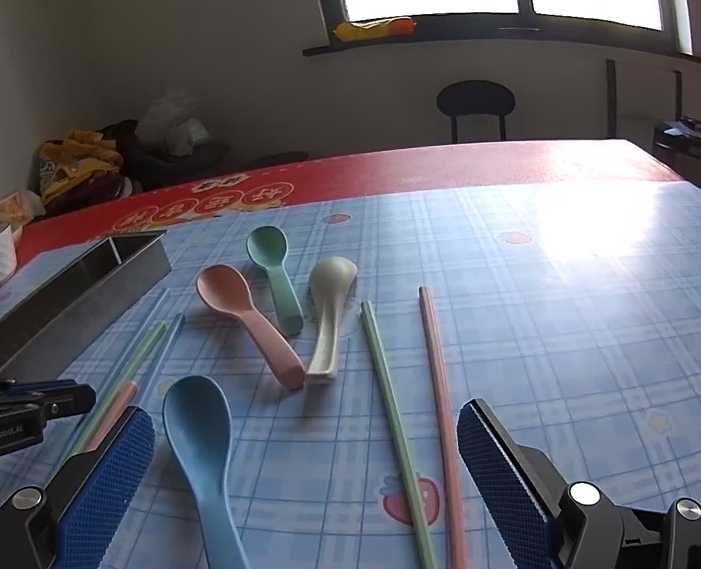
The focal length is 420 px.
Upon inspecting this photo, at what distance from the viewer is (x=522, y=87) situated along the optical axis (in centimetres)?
117.8

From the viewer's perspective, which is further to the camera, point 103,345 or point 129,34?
point 129,34

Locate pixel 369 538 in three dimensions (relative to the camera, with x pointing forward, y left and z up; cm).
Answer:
(14.5, -1.0, -10.1)

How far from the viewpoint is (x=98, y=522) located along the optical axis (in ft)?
0.221

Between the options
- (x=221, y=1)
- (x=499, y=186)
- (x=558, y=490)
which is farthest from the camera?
(x=221, y=1)

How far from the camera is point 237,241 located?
418mm

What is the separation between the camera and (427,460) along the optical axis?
0.574 ft

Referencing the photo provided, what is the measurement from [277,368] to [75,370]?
0.574ft

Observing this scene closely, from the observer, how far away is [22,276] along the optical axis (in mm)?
469

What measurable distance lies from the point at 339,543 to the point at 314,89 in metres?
1.317

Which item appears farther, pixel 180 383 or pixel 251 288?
pixel 251 288

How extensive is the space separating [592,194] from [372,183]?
10.56 inches

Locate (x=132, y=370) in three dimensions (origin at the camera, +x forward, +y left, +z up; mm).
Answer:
(257, 151, -59)

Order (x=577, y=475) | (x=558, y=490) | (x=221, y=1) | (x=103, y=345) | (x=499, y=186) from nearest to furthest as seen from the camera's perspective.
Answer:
1. (x=558, y=490)
2. (x=577, y=475)
3. (x=103, y=345)
4. (x=499, y=186)
5. (x=221, y=1)

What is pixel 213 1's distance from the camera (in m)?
1.086

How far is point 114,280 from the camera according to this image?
312mm

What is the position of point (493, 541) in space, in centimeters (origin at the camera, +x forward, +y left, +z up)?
(13.5, -5.9, -9.9)

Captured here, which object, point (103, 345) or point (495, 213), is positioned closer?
point (103, 345)

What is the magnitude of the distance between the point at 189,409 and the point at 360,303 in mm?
139

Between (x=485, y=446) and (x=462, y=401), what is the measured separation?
4.36 inches

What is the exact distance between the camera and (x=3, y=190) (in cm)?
80.7

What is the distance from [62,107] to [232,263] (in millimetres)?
1179

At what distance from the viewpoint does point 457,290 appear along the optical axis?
28.6 centimetres
